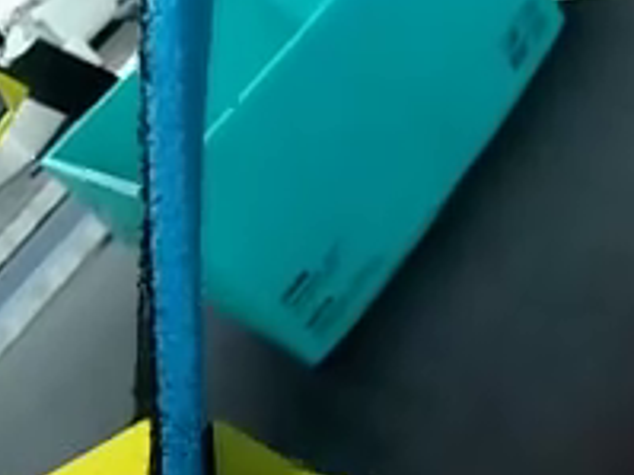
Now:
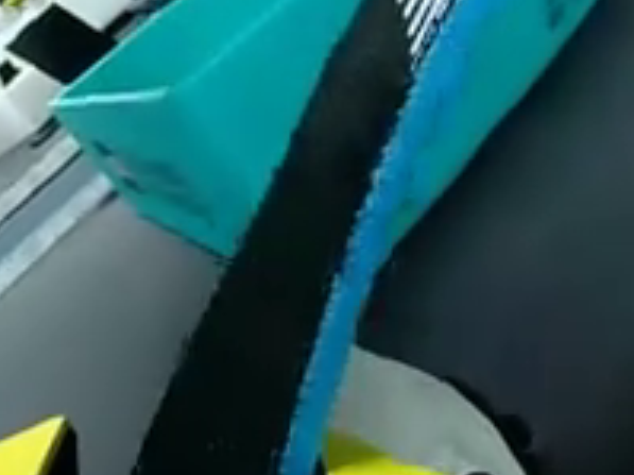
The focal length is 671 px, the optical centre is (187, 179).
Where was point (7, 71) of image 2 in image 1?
hidden
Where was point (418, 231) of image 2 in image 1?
[396, 281]
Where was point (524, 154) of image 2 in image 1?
[491, 201]
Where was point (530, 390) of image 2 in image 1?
[493, 444]
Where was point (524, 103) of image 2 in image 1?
[492, 144]
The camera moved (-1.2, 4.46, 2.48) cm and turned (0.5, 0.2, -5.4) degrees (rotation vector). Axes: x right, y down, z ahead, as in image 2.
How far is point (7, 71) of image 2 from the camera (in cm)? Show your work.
Same point in image 1: hidden, so can't triangulate
Depth by eye ≈ 385.8 cm
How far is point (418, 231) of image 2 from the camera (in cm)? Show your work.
Same point in image 1: (396, 281)
Lens distortion: too large to triangulate
Depth by eye ≈ 34.1 cm
